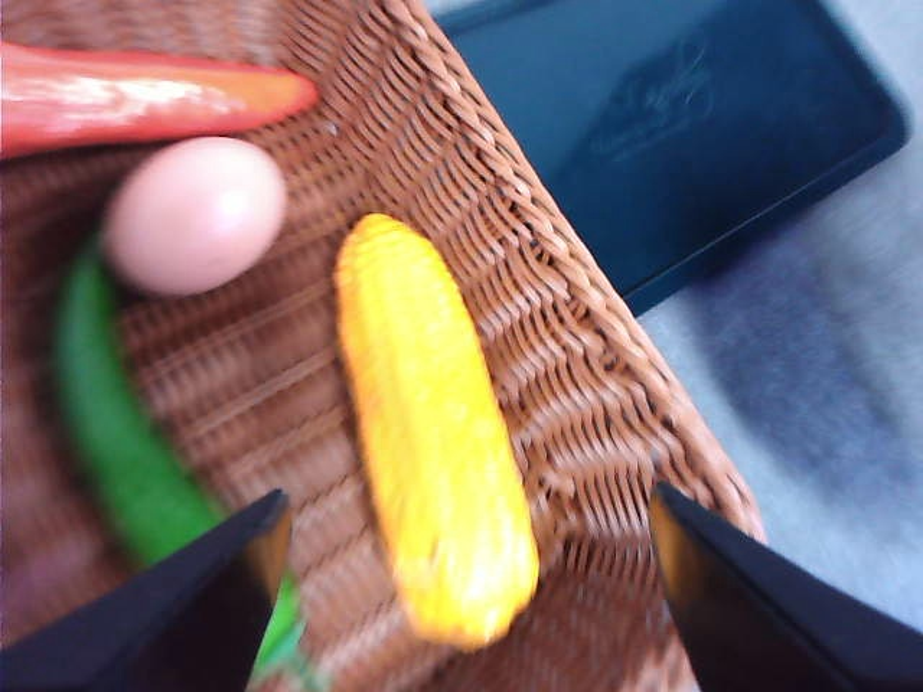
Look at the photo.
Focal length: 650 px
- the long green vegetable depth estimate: 19.2 cm.
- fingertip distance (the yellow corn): 7.3 cm.
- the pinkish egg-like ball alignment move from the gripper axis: 8.9 cm left, 3.7 cm up.
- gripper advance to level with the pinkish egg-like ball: 10.6 cm.
